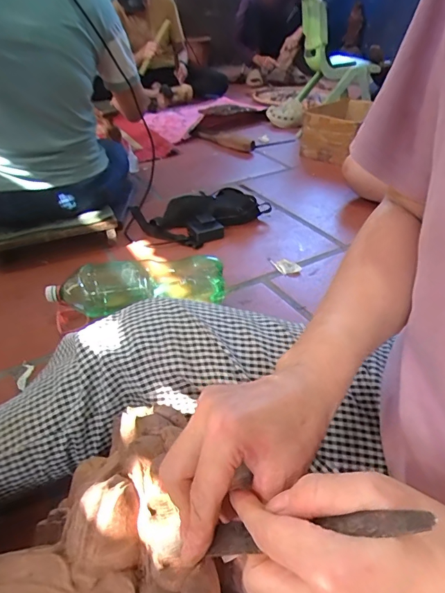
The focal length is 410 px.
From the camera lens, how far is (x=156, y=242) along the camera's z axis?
995 mm

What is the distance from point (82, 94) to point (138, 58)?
145.5cm

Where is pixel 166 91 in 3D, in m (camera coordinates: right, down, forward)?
(-0.314, -1.144, 2.272)

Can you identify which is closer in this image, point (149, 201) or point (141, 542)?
point (141, 542)

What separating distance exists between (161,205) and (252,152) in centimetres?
61.7

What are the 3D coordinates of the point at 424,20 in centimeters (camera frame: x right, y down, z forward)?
(13.1, -17.9, 26.4)

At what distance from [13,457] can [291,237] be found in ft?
2.701

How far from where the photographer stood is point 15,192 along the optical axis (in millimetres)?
864

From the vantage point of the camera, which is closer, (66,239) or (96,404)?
(96,404)

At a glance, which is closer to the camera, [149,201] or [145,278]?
[145,278]

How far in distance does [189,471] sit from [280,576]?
73 millimetres

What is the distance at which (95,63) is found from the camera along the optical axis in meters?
0.993

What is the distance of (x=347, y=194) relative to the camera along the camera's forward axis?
1.287m

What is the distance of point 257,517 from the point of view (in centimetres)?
21.8

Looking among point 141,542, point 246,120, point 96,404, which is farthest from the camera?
point 246,120

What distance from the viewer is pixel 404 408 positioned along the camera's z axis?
298mm

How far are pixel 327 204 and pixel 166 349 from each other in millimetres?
941

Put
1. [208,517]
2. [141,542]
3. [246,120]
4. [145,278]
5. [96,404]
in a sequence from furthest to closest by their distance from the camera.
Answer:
[246,120] → [145,278] → [96,404] → [141,542] → [208,517]

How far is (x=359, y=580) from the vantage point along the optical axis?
6.89 inches

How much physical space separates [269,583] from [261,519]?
0.091 ft

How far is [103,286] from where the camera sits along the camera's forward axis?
786mm

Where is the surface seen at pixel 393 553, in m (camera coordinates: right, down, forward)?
(0.075, 0.113, 0.179)

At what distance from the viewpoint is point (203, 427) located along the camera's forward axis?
0.248 meters
